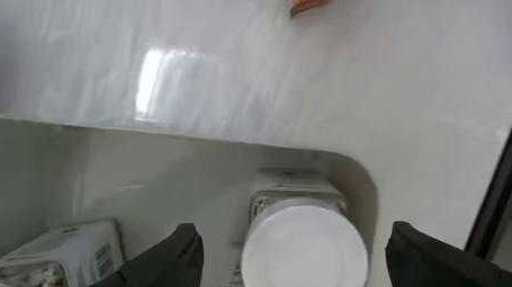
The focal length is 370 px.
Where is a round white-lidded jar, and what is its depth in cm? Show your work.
Pixel: (305, 263)
Endpoints: (242, 262), (367, 262)
Apparent span = 367 - 242 = 125 px
Actual span ~ 4.5 cm
Depth = focal length * actual span / apparent span = 370 * 4.5 / 125 = 13.3 cm
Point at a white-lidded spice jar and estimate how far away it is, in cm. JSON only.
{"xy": [72, 256], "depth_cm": 18.3}
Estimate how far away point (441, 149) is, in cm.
23.9
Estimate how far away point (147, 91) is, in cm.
23.0
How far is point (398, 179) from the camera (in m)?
0.242
